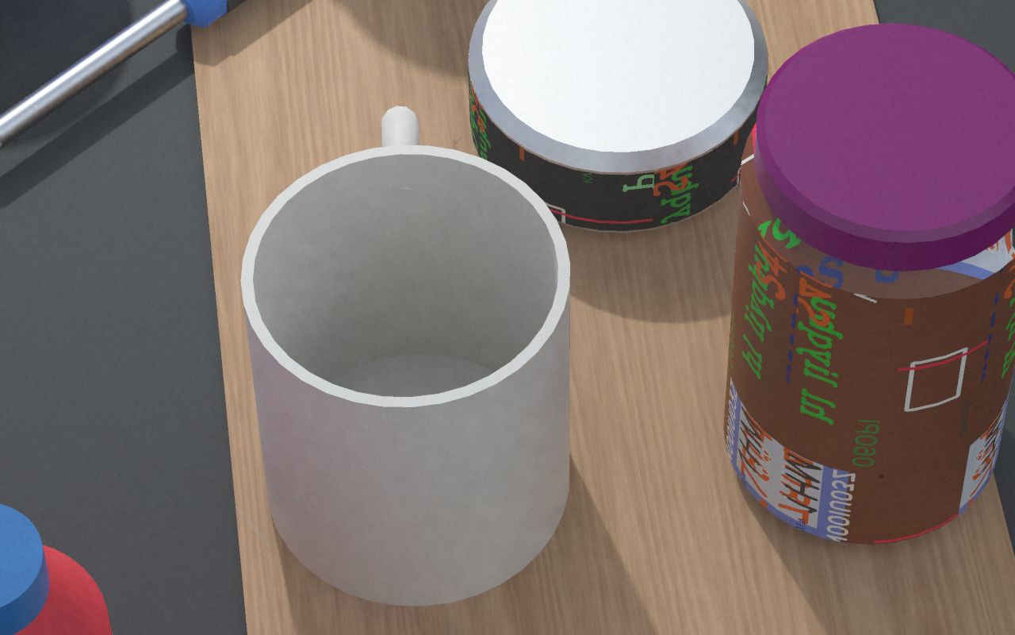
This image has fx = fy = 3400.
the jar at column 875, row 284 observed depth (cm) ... 80.9
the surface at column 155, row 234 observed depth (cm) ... 97.2
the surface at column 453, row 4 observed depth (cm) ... 101.9
